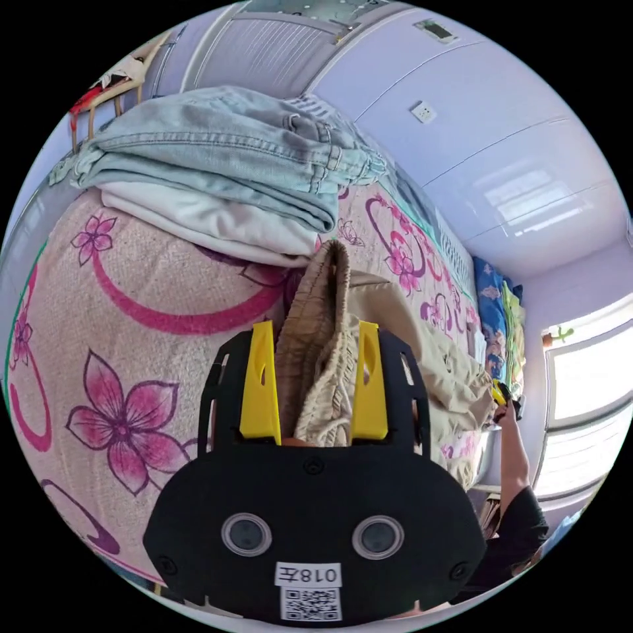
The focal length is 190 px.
quick q: the surface at <189, 316> farther from cam than the surface at <386, 261>?
=> No
Where along the depth axis is the surface at <419, 194>, counting from the camera?
=> About 38.4in
closer to camera: the surface at <234, 221> or the surface at <313, 216>?
=> The surface at <234, 221>
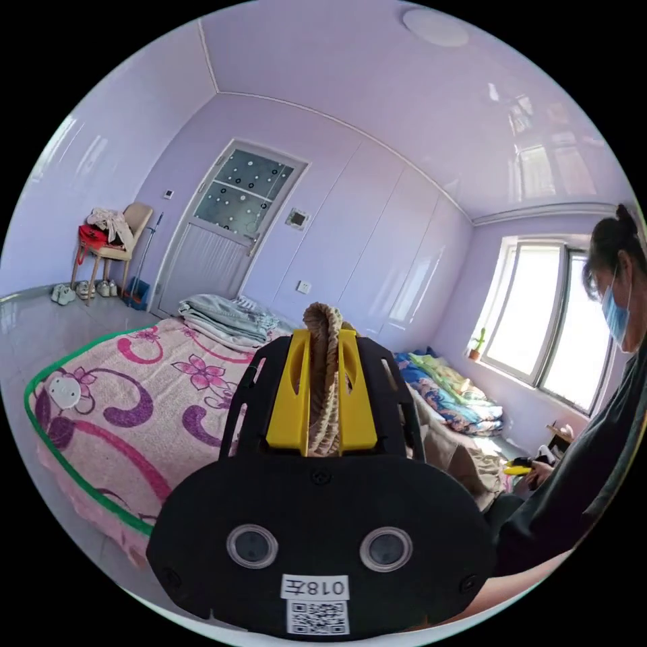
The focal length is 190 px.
quick q: the surface at <470, 387> farther from cam than the surface at <321, 288>?
=> No
Where along the depth axis is the surface at <475, 395>, counting from the camera?
=> About 58.1in
closer to camera: the surface at <197, 406> or the surface at <216, 224>?
=> The surface at <197, 406>
